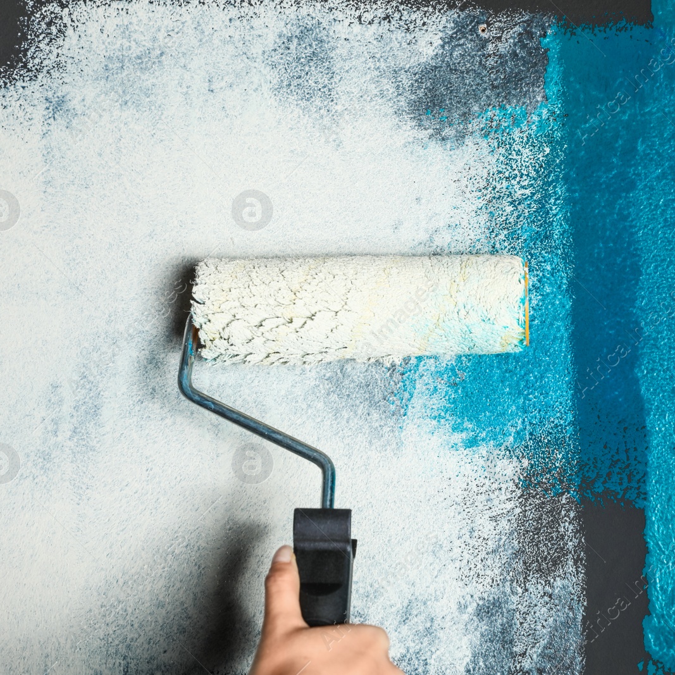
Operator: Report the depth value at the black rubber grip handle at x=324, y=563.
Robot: 37 centimetres
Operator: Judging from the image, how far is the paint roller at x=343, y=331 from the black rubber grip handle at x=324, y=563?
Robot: 12 centimetres
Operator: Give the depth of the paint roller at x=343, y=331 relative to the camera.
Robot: 39 centimetres
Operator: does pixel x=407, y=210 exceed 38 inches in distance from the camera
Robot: Nope
